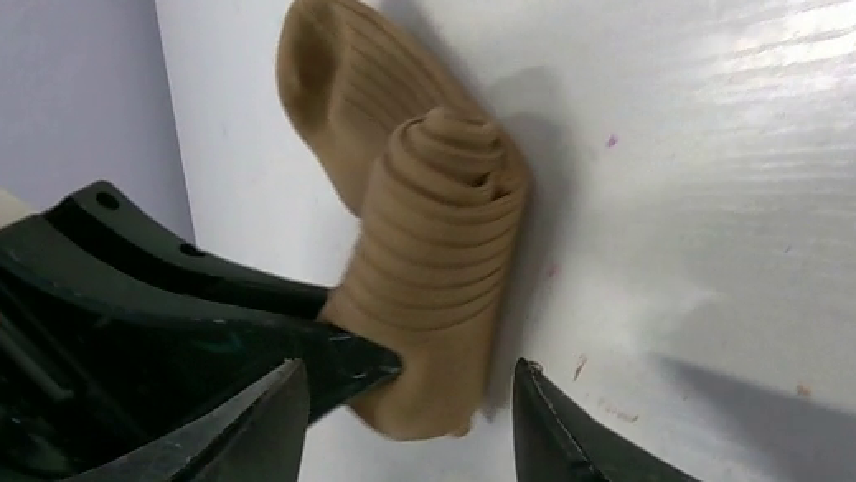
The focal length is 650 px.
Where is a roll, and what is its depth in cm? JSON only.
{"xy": [442, 263], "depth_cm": 17.4}
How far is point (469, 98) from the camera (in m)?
0.20
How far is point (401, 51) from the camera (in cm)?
20.9
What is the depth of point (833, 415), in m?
0.12
